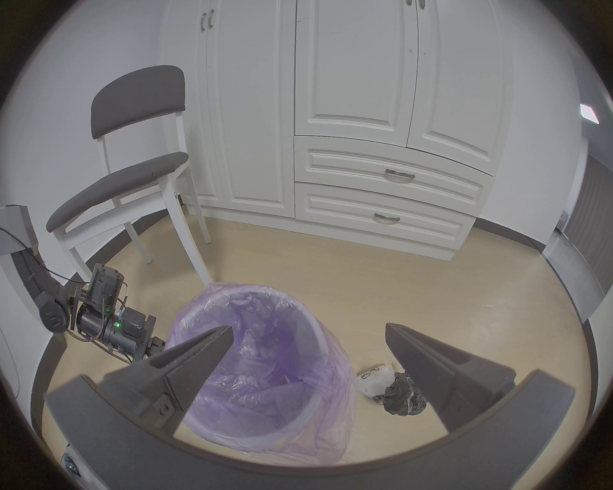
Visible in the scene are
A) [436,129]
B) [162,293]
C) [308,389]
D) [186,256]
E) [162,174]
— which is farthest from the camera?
[186,256]

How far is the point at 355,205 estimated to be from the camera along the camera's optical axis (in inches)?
25.36

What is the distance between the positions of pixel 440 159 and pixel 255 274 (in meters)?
0.79

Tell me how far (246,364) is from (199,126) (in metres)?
0.94

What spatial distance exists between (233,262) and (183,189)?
653mm

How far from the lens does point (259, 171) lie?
0.67m

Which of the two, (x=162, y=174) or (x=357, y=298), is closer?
(x=162, y=174)

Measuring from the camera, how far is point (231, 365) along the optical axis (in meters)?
0.26

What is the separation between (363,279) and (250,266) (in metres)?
0.44

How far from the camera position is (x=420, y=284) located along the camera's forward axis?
0.57 metres

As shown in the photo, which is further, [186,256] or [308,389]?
[186,256]

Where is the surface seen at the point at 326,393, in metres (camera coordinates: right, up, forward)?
(0.023, -0.166, 0.147)

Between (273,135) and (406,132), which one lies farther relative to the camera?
(273,135)

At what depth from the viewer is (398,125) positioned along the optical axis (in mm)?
423

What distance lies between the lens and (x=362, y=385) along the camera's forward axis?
0.969 ft

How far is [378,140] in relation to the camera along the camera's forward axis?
18.60 inches

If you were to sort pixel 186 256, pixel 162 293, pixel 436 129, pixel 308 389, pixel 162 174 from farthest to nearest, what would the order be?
pixel 186 256 → pixel 162 293 → pixel 436 129 → pixel 162 174 → pixel 308 389

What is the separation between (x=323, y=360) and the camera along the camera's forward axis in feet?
0.59

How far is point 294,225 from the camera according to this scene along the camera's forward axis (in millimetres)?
810

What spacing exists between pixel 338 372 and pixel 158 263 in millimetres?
866

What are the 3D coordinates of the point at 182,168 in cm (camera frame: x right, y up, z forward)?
(-35.8, 22.1, 38.0)

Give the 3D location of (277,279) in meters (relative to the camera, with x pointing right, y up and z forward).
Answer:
(-0.105, -0.123, 0.595)

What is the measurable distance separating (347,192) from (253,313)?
0.54 m
